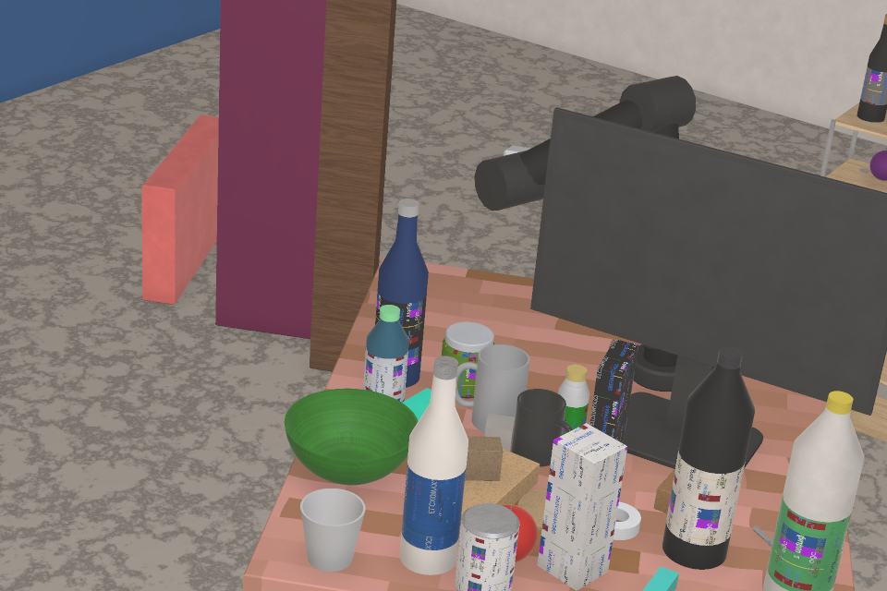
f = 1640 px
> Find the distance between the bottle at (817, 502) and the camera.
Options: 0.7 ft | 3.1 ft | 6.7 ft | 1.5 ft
6.7 ft
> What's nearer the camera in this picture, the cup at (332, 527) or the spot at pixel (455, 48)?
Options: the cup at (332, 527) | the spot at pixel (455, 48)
the cup at (332, 527)
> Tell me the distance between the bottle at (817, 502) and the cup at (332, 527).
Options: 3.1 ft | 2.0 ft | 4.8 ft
2.0 ft
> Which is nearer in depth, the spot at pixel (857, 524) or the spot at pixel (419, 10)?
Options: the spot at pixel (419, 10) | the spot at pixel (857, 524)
the spot at pixel (857, 524)
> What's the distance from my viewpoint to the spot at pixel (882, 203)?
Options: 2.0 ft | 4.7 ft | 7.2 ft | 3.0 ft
7.2 ft
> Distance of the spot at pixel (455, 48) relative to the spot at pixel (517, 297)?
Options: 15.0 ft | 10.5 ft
10.5 ft
